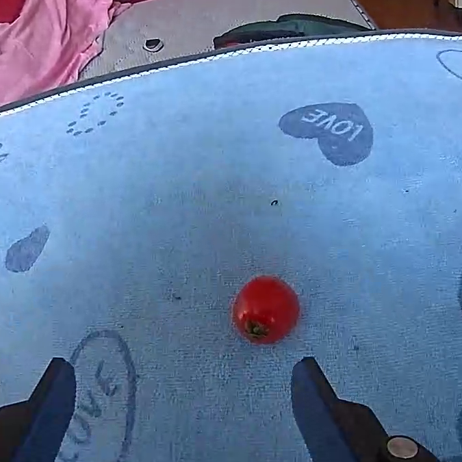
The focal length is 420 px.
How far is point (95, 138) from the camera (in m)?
0.332
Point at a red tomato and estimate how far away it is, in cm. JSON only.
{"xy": [265, 306], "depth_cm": 16.9}
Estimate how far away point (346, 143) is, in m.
0.247
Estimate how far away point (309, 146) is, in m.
0.255
